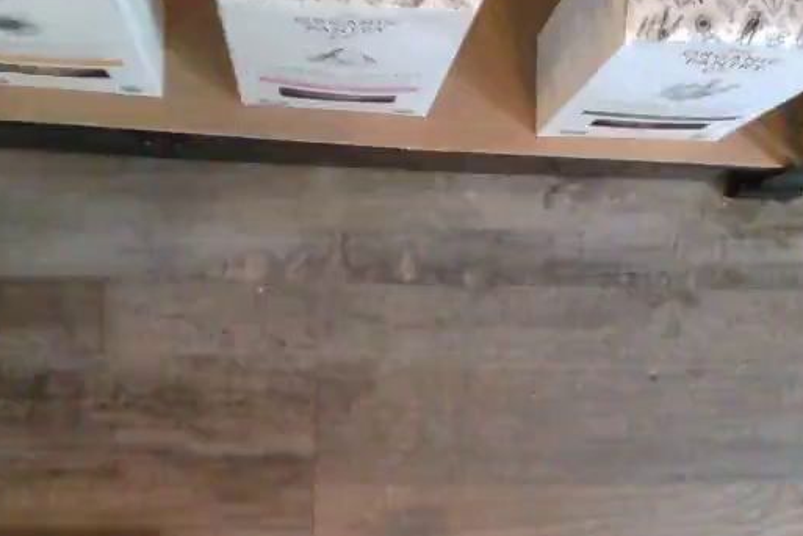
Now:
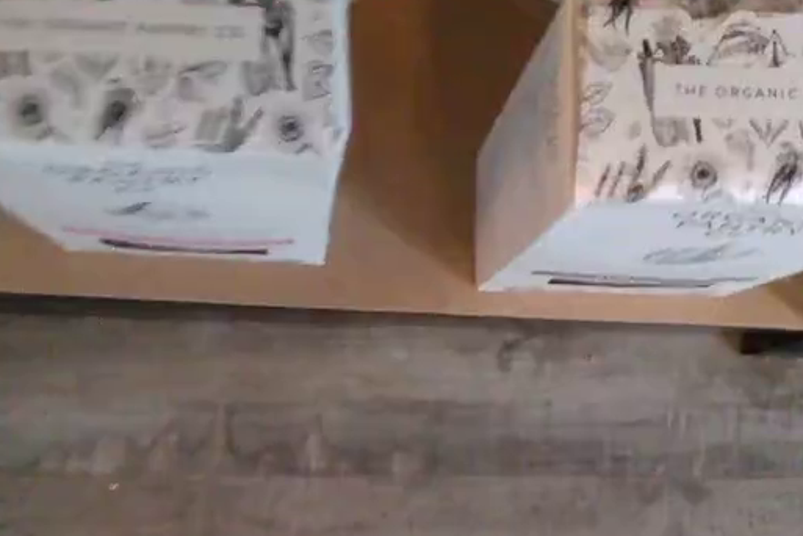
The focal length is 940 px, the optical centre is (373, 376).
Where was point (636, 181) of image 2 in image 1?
[662, 27]
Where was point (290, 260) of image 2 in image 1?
[403, 111]
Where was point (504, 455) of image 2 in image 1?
[548, 271]
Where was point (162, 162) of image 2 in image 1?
[371, 14]
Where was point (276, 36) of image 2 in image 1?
out of view
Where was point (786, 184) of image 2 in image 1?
[752, 30]
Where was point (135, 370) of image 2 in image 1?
[275, 204]
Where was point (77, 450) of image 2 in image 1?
[234, 262]
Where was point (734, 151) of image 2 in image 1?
[722, 10]
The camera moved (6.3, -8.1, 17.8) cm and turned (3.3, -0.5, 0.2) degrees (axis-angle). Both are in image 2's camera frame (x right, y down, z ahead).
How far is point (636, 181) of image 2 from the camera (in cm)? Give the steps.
In image 1: (662, 27)
Lens distortion: small
Corrected for the turn = (662, 27) rotated by (-3.3, 0.5, -0.2) degrees = (664, 86)
Shift in y = 86 − 181 = -95 px
Pixels from centre = 86 − 376 = -290 px
Depth = (focal length × move down − pixels from centre × move ahead) ÷ shift = (940 × (-8.1) − (-290) × 17.8) ÷ (-95) = (-7614 − (-5162)) ÷ (-95) = -2452 ÷ (-95) = 25.8 cm
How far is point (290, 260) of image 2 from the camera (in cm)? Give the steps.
In image 1: (403, 111)
Lens distortion: small
Corrected for the turn = (403, 111) rotated by (-3.3, 0.5, -0.2) degrees = (410, 168)
Shift in x = 410 − 290 = 120 px
Pixels from centre = 410 − 373 = 37 px
Depth = (focal length × move right − pixels from centre × move ahead) ÷ shift = (940 × 6.3 − 37 × 17.8) ÷ 120 = (5922 − 658.6) ÷ 120 = 5263.4 ÷ 120 = 43.9 cm
